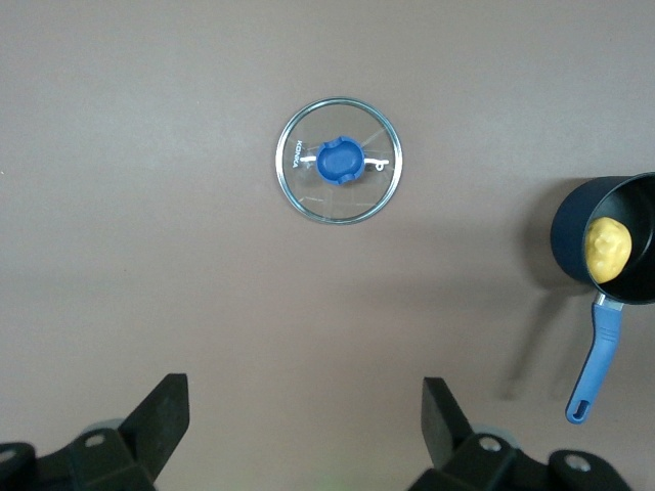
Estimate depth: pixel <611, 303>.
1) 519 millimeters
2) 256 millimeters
1) 519 millimeters
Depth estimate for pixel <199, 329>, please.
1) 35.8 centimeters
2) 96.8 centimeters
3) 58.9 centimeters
3) 58.9 centimeters
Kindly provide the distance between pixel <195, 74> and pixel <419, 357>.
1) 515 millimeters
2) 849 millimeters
1) 515 millimeters
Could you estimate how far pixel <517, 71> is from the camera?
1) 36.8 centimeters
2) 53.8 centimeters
2) 53.8 centimeters
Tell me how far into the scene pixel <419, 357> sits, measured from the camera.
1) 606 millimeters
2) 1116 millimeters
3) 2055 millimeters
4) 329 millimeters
1) 606 millimeters
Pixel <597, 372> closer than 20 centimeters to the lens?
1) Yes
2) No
2) No
